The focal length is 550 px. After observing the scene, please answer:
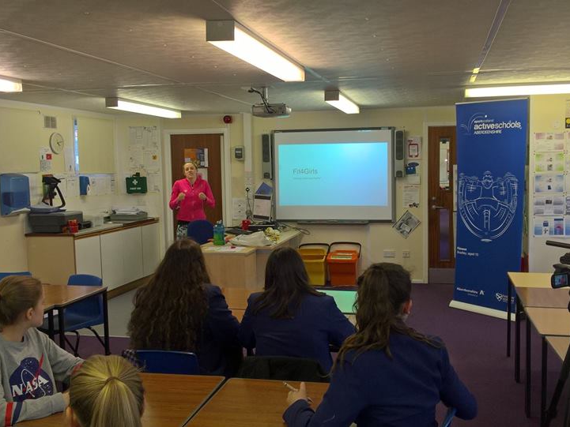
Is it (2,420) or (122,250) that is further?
(122,250)

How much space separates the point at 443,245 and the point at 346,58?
14.1 ft

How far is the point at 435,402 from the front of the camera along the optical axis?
5.79ft

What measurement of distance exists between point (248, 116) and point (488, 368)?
499 cm

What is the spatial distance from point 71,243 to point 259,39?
393 cm

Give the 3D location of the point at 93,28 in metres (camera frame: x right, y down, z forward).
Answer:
(-1.08, -1.05, 3.17)

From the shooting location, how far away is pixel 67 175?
7173 mm

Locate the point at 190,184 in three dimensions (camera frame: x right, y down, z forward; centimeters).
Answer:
(-121, -38, 716)

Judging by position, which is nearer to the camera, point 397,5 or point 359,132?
point 397,5

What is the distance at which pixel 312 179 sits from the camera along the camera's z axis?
7.90 m

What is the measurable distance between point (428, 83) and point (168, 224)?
4.60 meters

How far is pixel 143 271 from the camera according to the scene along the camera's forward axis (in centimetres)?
789

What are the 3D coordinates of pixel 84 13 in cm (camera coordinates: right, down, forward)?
(-102, -103, 287)

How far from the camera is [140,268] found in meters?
7.78

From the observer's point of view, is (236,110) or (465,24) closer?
(465,24)

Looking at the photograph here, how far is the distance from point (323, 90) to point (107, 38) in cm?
276

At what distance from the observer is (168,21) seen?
3.01 meters

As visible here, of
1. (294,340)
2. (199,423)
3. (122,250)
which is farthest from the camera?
(122,250)

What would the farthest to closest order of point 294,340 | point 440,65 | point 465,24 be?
1. point 440,65
2. point 465,24
3. point 294,340

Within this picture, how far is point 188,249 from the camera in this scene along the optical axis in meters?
2.84

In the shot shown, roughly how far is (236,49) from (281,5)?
0.62m

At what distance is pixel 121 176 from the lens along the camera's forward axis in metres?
8.32

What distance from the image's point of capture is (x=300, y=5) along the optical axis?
2.71m
